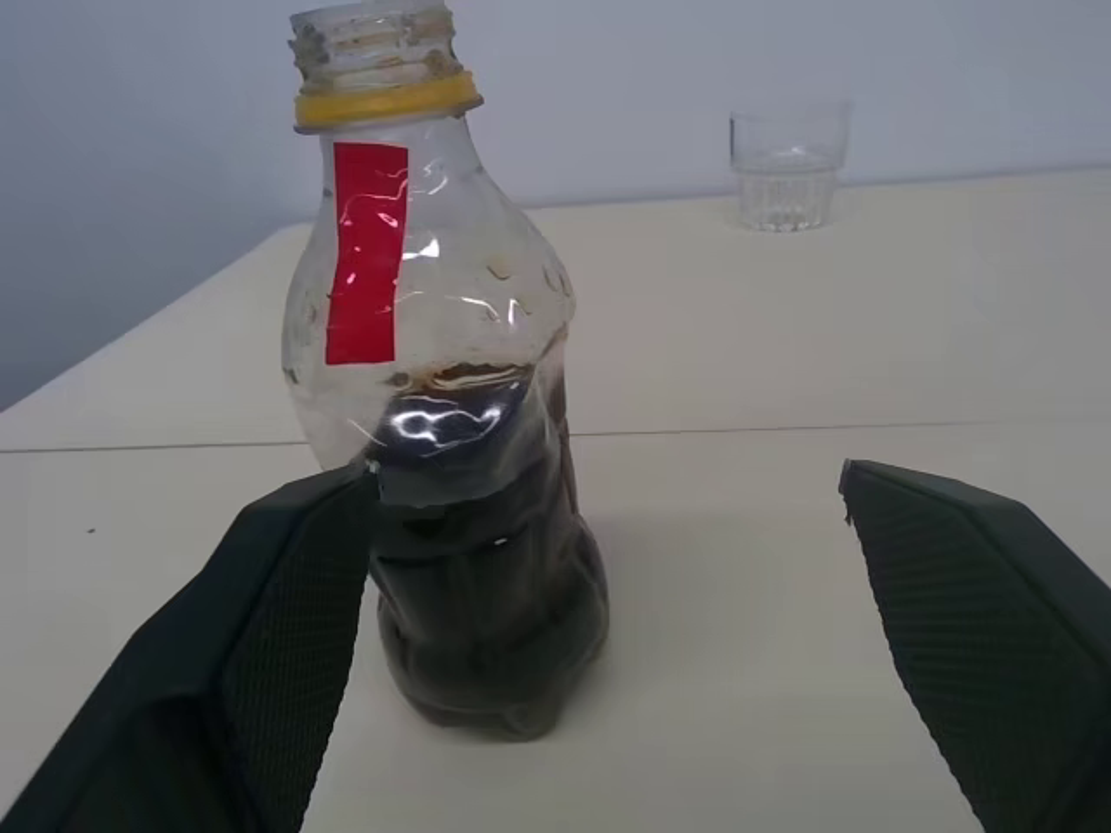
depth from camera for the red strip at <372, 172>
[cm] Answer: 11.4 cm
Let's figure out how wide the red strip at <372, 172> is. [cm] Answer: 1.0 cm
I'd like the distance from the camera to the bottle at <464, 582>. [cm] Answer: 14.4 cm
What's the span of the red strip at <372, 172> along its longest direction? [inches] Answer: 1.4 in
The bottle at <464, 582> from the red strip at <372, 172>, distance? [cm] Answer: 8.2 cm
